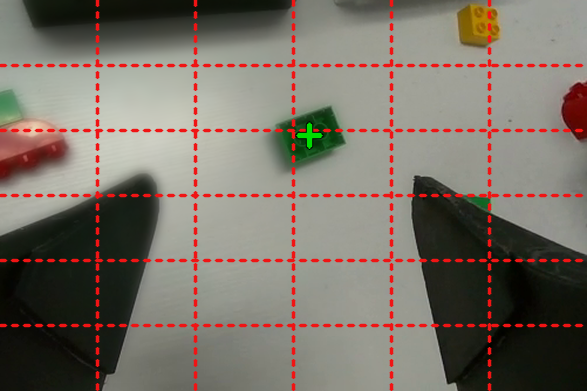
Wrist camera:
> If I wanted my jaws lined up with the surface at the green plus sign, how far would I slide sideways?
right by 1.2 cm
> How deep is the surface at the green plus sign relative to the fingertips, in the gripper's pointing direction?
13.5 cm
